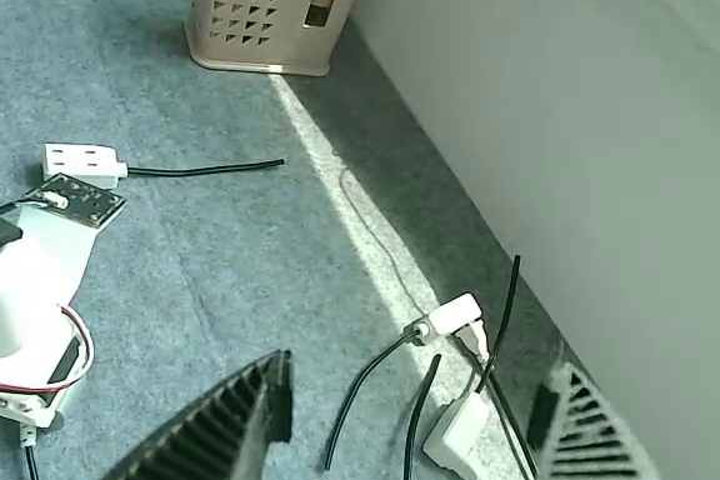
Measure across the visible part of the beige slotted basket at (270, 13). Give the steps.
True span ≈ 14.4 cm
Edges: (189, 16), (348, 16)
Apparent span = 348 − 189 = 159 px
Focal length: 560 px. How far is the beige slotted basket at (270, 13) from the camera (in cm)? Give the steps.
Distance = focal length × true span / apparent span = 560 × 14.4 / 159 = 50.7 cm
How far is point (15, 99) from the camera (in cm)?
43.6
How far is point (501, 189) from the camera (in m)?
0.518
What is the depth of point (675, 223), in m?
0.396
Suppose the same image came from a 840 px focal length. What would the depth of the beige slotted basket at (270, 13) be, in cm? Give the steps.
Distance = focal length × true span / apparent span = 840 × 14.4 / 159 = 76.1 cm
